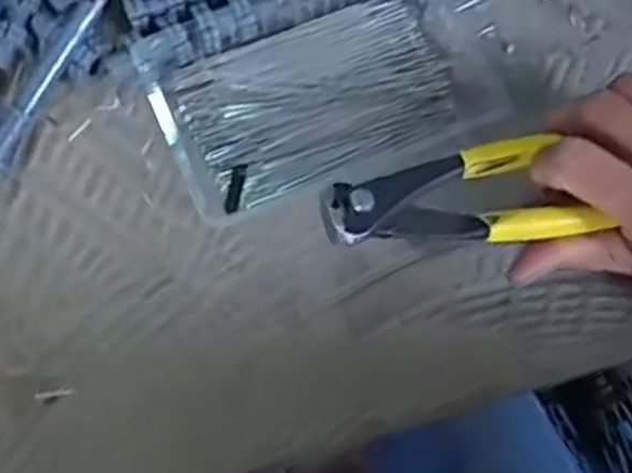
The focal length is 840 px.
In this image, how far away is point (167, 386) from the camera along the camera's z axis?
360 mm

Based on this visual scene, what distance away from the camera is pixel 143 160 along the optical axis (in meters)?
0.386

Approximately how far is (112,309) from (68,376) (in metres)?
0.033

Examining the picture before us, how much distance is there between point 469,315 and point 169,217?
0.142 m

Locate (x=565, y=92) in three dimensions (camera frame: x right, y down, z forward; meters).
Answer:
(0.121, -0.070, 0.414)

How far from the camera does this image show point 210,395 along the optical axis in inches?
14.17

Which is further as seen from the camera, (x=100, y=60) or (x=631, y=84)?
(x=100, y=60)

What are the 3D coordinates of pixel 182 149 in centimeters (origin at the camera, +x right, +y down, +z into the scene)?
(-6.1, -4.0, 38.6)

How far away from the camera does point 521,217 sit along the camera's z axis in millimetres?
341

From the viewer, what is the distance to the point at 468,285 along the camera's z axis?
0.384m

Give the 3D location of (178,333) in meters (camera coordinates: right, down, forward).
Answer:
(-0.060, 0.042, 0.366)

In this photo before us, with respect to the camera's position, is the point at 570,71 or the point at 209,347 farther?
the point at 570,71

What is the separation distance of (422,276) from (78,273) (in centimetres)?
15.3

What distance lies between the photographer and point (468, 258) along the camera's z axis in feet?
1.269

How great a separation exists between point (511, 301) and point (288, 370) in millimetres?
104

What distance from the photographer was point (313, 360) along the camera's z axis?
0.363 meters

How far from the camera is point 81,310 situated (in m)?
0.362

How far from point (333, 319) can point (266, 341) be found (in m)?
0.031

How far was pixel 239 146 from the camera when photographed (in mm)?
387

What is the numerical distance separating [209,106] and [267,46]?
41 mm
